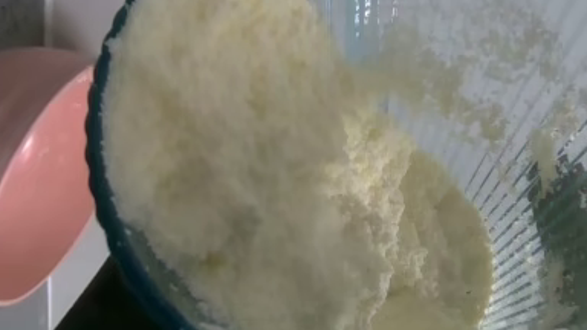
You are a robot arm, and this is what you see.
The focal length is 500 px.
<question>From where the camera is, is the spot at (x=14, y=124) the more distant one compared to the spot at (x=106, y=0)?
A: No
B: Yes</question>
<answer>A</answer>
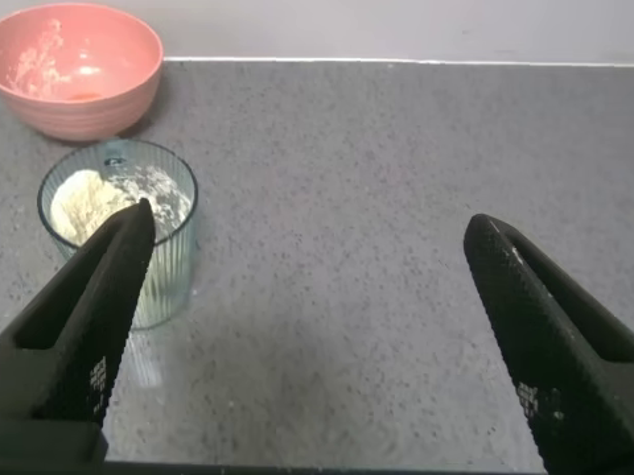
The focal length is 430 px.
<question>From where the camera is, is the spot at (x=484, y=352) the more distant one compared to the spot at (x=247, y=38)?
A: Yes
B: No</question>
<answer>B</answer>
